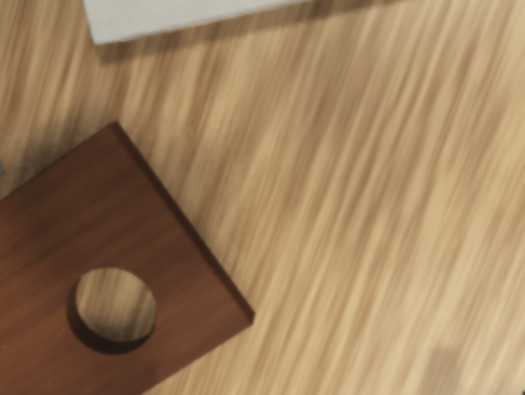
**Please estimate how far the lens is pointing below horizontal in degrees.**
76 deg

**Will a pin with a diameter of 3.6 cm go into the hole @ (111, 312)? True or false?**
false

